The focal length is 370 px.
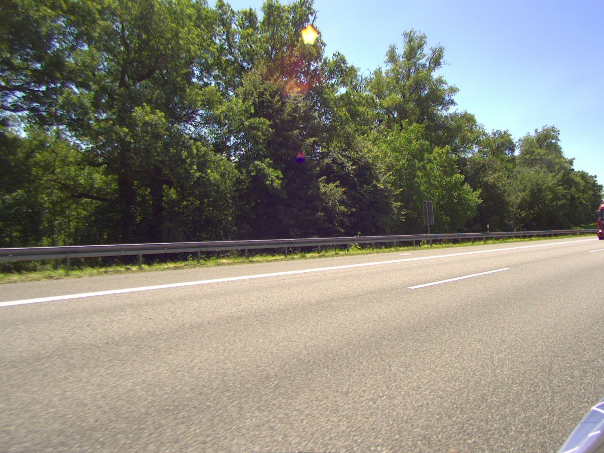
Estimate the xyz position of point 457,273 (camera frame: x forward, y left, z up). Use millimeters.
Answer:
(10800, -4486, -1299)

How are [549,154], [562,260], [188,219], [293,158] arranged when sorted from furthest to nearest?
1. [549,154]
2. [293,158]
3. [188,219]
4. [562,260]

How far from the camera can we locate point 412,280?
9426 millimetres

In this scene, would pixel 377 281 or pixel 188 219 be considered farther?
pixel 188 219

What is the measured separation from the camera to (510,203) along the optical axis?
4432 cm

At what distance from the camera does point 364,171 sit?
28.2 m

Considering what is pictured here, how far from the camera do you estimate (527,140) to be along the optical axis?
6475 cm

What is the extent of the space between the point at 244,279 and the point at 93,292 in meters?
3.39

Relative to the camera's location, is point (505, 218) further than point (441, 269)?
Yes

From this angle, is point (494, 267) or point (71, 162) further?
point (71, 162)

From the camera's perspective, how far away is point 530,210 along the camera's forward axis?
158ft

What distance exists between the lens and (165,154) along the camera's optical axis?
16314 mm

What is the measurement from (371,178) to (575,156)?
192 feet

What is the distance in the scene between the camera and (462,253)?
57.8 ft

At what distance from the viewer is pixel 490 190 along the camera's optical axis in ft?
145

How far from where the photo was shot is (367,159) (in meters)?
27.6

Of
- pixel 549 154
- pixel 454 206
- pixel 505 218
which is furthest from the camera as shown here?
pixel 549 154

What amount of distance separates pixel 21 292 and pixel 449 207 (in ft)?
116

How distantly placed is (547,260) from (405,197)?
2009 cm

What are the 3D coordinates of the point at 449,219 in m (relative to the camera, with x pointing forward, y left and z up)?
(33.98, -13.42, 0.60)

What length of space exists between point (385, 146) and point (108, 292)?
27.1 meters

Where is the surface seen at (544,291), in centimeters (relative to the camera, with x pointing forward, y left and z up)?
(801, -519, -135)

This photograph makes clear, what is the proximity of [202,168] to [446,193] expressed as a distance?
28832mm
